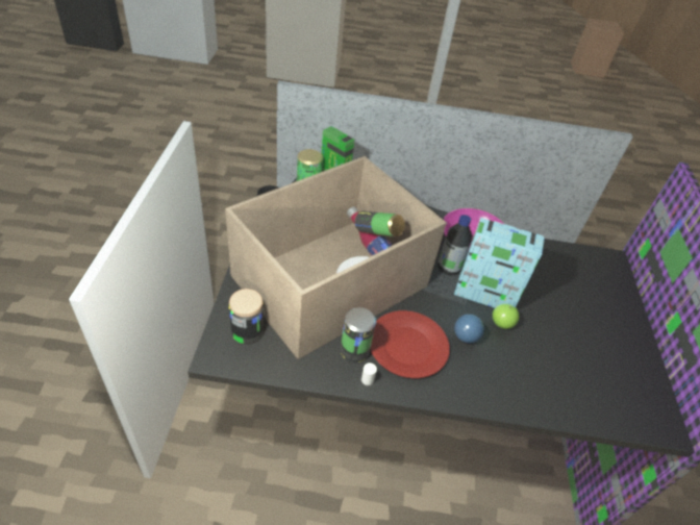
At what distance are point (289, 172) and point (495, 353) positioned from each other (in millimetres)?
1021

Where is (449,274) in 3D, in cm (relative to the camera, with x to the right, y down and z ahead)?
(26.2, 3.1, 143.0)

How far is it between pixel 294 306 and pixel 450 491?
918mm

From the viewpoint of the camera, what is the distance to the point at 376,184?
4.543 feet

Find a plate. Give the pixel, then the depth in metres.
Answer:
(409,344), 1.261 metres

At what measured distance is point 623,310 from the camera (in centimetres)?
140.9

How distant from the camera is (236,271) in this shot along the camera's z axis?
130.5 cm

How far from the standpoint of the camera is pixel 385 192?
4.477ft

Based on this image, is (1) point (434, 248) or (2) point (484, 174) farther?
(2) point (484, 174)

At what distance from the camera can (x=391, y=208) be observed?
137.5 cm

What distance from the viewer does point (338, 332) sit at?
4.084ft

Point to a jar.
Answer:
(247,316)

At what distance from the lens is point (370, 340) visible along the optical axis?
3.841 ft

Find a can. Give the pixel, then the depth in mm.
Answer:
[379, 223], 1273 mm

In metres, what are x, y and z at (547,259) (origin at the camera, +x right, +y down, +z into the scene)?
(0.553, -0.008, 1.516)

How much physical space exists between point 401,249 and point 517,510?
0.973 metres

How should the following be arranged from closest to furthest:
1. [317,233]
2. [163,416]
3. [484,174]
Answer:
1. [317,233]
2. [163,416]
3. [484,174]

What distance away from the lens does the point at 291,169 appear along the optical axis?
6.313ft

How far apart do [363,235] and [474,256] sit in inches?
11.19

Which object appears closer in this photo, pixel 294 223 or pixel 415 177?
pixel 294 223
